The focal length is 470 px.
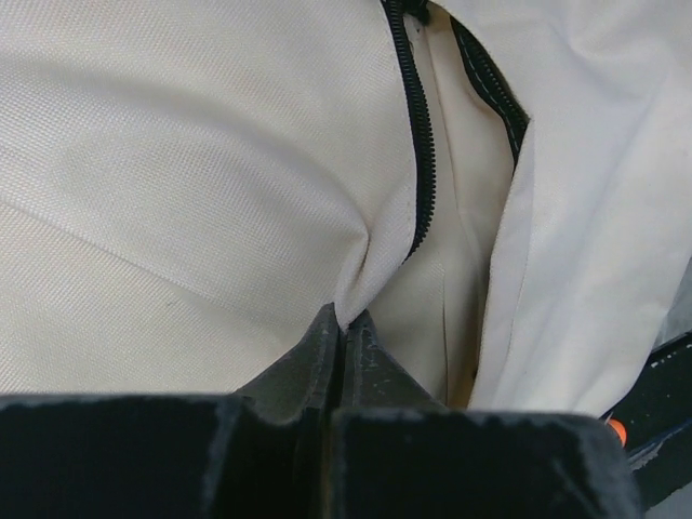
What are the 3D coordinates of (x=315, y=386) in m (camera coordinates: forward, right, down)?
(0.084, -0.005, 0.023)

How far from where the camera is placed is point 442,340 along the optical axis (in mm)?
206

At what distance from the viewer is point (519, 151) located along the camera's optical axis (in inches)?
7.87

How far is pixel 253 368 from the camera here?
0.177 meters

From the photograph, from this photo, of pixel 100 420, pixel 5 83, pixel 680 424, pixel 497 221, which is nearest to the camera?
pixel 100 420

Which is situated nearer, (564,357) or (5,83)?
(5,83)

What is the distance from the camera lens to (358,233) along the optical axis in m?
0.178

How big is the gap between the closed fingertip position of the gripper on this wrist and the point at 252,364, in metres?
0.050

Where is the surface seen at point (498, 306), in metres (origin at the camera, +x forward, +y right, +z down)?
(0.195, 0.065, 0.020)

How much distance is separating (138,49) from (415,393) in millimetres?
142

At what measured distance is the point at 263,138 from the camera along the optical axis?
167 mm

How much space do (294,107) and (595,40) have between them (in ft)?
0.486

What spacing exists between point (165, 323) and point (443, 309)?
0.112 meters

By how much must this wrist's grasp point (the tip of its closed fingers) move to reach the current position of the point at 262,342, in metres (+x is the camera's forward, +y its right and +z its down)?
(0.029, -0.033, 0.013)

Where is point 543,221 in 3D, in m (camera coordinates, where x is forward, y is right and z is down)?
(0.205, 0.089, -0.017)

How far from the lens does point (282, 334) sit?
180 millimetres

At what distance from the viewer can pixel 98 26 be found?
151mm

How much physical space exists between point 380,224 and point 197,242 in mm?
67

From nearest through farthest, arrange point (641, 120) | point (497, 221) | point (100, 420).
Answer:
point (100, 420), point (497, 221), point (641, 120)

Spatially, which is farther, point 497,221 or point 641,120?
point 641,120

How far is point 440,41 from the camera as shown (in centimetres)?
19.4

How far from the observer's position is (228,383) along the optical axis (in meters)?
0.174

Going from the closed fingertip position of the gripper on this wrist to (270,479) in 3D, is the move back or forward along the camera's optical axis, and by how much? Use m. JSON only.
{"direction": "back", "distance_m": 0.101}

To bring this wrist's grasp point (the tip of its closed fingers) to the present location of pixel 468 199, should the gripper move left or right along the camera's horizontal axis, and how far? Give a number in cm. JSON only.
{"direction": "right", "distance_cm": 5.3}

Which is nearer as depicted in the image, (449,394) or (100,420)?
(100,420)

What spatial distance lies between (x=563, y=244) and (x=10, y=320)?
221 millimetres
